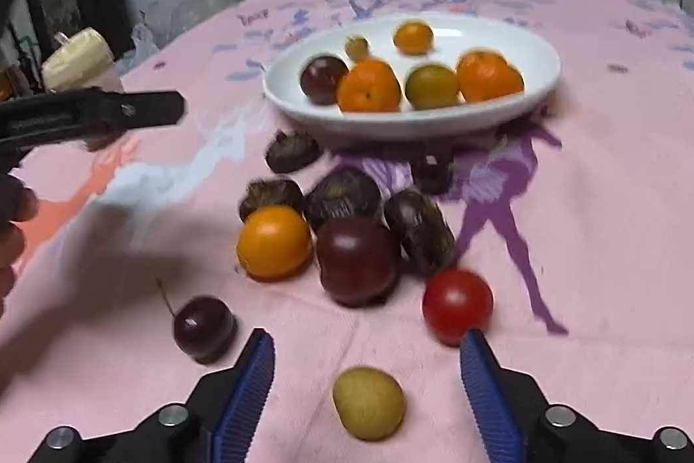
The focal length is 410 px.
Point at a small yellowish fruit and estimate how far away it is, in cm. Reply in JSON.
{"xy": [369, 403], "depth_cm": 13.0}
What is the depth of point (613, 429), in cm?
12.2
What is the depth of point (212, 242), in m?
0.234
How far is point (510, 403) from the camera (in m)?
0.081
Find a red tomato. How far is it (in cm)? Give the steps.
Location: (458, 304)
Opposite edges: (425, 324), (487, 284)
Apparent size = √((487 - 425)² + (324 - 284)²) = 74 px
Physical size ≈ 3.0 cm
Depth = focal length · physical size / apparent size = 410 · 3.0 / 74 = 16.6 cm
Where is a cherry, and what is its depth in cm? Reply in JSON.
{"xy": [205, 327], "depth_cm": 16.3}
